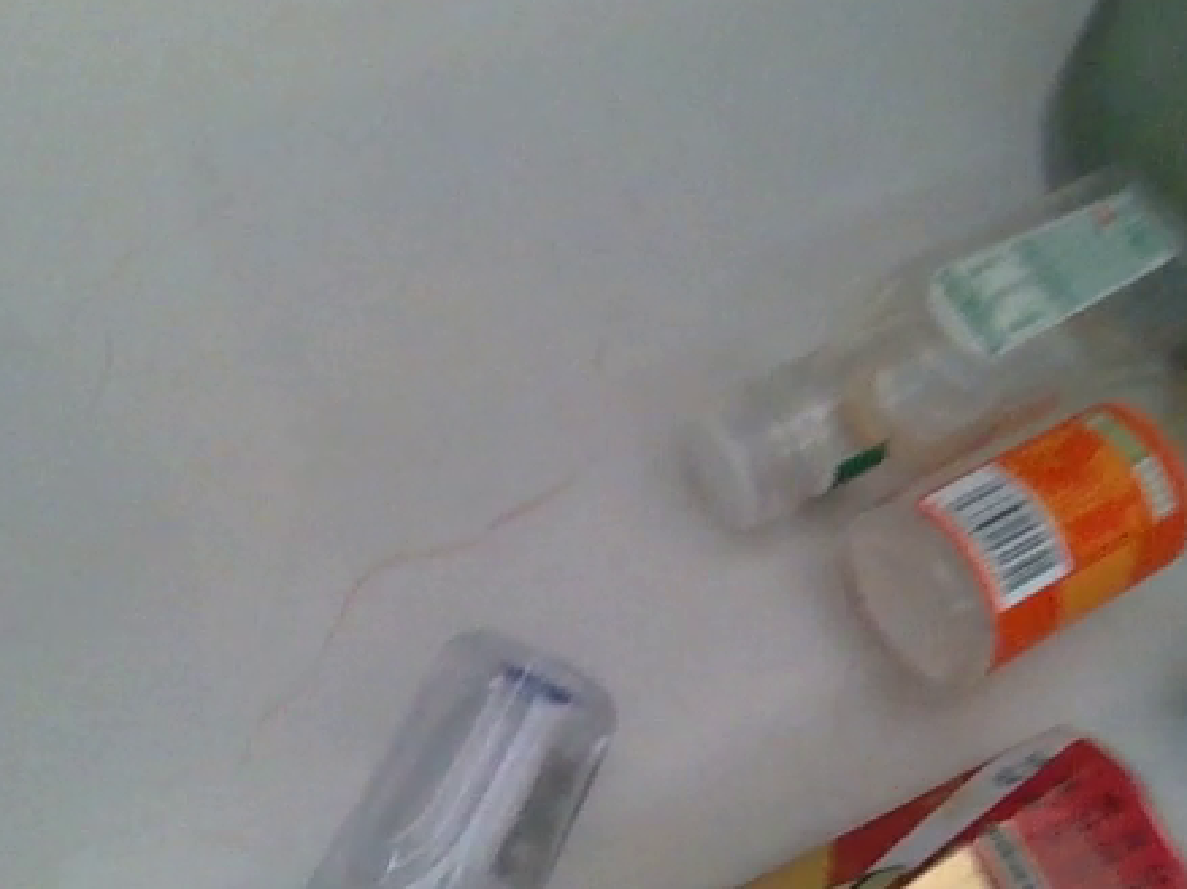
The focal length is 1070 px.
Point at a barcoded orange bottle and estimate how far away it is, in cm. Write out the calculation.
Pixel: (1007, 547)
Edge pixels: (1051, 427), (1140, 578)
Size in pixels = sqrt((1140 - 1051)^2 + (578 - 427)^2) = 175 px
True size ≈ 4.9 cm
Distance = focal length * true size / size in pixels = 1070 * 4.9 / 175 = 30.0 cm
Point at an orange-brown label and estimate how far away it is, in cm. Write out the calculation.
Pixel: (1085, 506)
Edge pixels: (1025, 444), (1108, 599)
Size in pixels = sqrt((1108 - 1025)^2 + (599 - 444)^2) = 176 px
True size ≈ 4.9 cm
Distance = focal length * true size / size in pixels = 1070 * 4.9 / 176 = 29.8 cm
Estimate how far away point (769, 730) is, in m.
0.323
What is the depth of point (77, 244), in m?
0.364
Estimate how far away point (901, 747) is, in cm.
32.3
